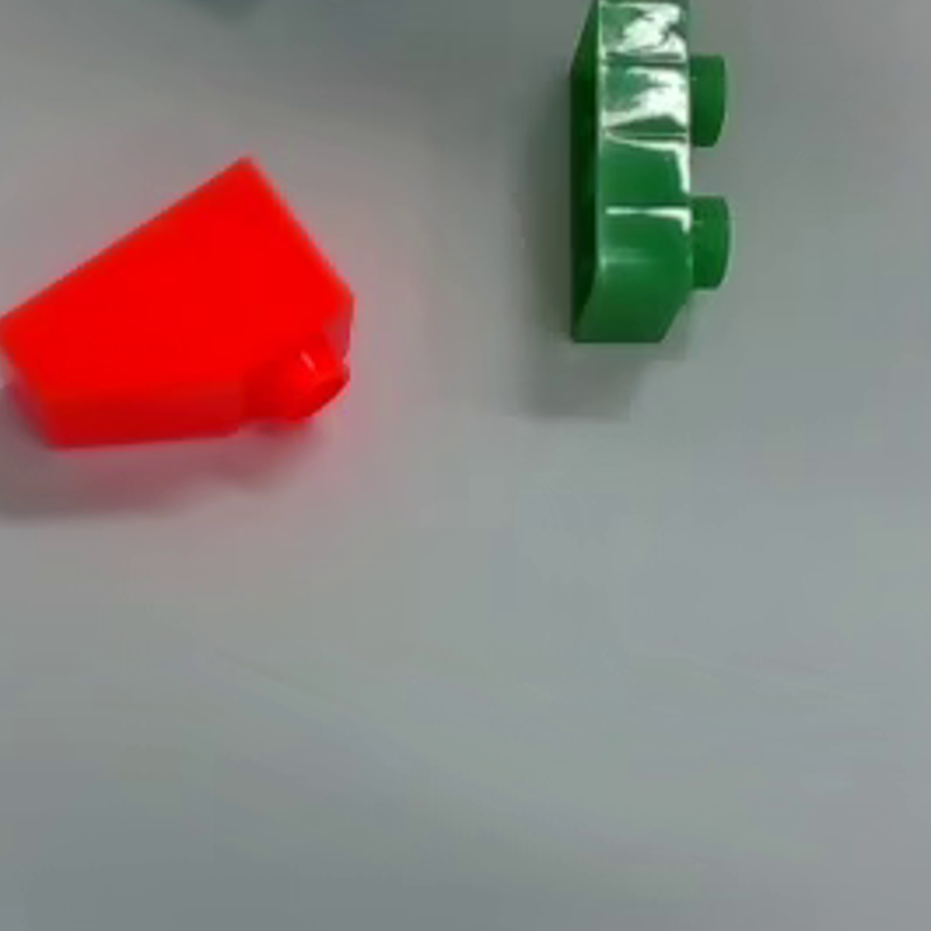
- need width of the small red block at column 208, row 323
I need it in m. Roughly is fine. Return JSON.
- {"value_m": 0.02}
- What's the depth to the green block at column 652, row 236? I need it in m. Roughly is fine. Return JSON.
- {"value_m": 0.21}
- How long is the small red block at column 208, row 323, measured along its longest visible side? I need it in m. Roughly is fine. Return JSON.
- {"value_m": 0.03}
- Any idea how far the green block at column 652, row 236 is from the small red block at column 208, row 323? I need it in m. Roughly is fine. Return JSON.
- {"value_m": 0.04}
